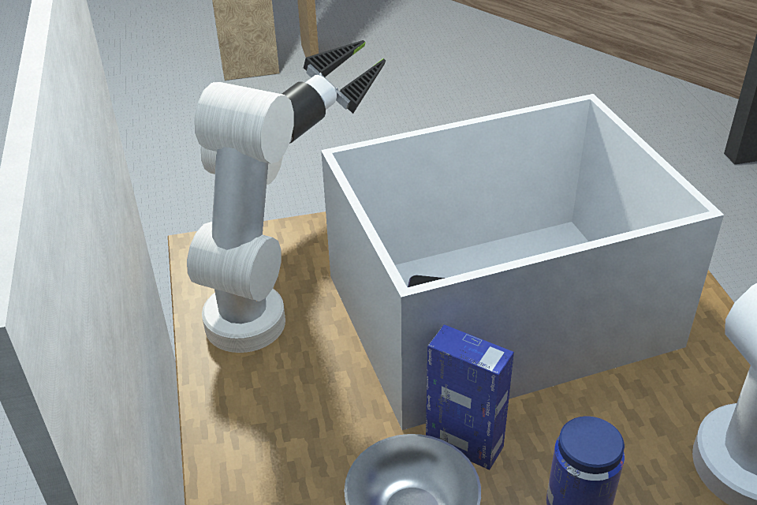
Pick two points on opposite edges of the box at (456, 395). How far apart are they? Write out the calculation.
Physical size ≈ 9.1 cm
Edge pixels: (427, 392), (508, 401)
Apparent size = sqrt((508 - 427)^2 + (401 - 392)^2) = 81 px
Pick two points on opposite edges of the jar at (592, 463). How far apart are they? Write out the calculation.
Physical size ≈ 7.0 cm
Edge pixels: (552, 457), (622, 469)
Apparent size = sqrt((622 - 552)^2 + (469 - 457)^2) = 71 px
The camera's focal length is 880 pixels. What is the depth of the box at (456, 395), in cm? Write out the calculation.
Distance = focal length * physical size / apparent size = 880 * 9.1 / 81 = 98.9 cm
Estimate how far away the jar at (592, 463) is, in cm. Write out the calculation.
Distance = focal length * physical size / apparent size = 880 * 7.0 / 71 = 86.8 cm
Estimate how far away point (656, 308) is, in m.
1.091
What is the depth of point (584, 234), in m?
1.339
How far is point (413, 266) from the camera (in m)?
1.297
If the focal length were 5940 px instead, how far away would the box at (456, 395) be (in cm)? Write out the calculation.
Distance = focal length * physical size / apparent size = 5940 * 9.1 / 81 = 667.3 cm
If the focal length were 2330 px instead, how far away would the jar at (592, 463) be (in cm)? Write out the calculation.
Distance = focal length * physical size / apparent size = 2330 * 7.0 / 71 = 229.7 cm
